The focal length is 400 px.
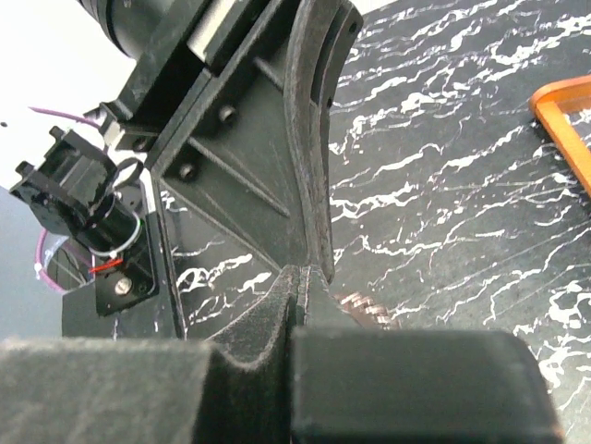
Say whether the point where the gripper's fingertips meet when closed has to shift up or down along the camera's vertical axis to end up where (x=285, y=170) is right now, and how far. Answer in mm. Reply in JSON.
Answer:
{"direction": "up", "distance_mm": 39}

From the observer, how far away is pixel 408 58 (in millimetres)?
575

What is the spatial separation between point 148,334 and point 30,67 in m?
0.48

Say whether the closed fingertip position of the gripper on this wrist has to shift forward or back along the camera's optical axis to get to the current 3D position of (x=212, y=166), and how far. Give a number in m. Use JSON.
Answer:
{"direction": "forward", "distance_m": 0.019}

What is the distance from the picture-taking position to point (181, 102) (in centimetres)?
15.2

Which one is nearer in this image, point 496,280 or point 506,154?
point 496,280

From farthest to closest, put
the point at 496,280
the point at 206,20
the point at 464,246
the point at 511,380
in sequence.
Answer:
the point at 464,246 > the point at 496,280 > the point at 206,20 > the point at 511,380

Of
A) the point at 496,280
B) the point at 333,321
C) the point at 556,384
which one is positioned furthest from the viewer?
the point at 496,280

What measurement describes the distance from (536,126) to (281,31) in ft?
1.35

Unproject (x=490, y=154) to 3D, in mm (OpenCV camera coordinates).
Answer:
(219, -76, 435)

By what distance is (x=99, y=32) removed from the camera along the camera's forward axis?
629 millimetres

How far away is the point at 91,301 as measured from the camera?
1.514 feet

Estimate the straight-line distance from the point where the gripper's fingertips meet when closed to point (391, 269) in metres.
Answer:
0.25

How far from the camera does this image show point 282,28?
0.463 ft

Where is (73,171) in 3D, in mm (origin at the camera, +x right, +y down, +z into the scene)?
(-211, -48, 396)

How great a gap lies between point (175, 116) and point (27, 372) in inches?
5.24

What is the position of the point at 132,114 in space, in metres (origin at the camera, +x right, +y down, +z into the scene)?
(-0.058, -0.038, 0.146)

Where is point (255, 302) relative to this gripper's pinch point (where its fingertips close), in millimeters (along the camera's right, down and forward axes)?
(-42, 61, 255)

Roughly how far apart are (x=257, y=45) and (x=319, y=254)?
0.08 m

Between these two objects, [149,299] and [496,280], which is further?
[149,299]

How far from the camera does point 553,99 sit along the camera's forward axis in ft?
1.39

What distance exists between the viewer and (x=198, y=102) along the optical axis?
0.15 meters

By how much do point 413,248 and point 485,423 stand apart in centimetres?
37.8

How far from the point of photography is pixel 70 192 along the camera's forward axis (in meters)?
0.39

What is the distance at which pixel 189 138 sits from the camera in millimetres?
154

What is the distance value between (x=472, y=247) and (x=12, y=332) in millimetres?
507

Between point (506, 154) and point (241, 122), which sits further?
point (506, 154)
